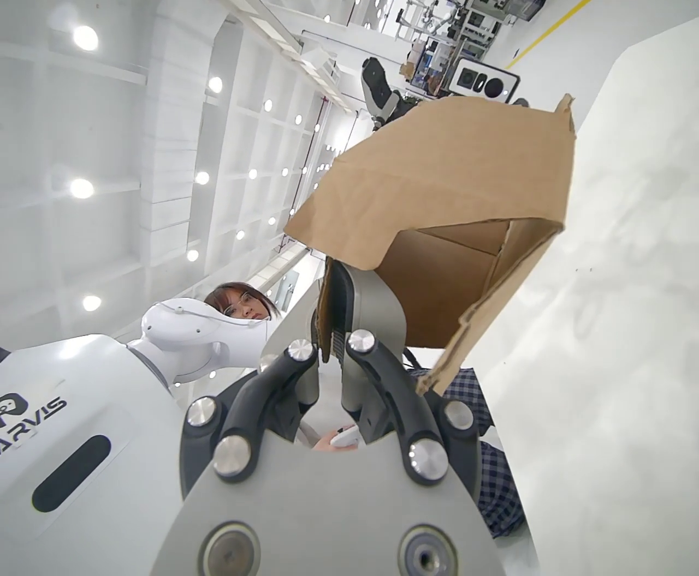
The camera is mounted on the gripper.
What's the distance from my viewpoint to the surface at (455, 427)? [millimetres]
The camera is 66 millimetres from the surface at (455, 427).

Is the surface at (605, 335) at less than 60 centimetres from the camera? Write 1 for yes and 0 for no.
1

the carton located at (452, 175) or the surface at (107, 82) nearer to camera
The carton located at (452, 175), by the look of it.

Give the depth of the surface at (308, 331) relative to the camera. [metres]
Estimated at 0.099 metres.

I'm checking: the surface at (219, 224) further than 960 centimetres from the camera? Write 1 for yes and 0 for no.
0

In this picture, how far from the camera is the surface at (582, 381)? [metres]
Approximately 0.267 metres.

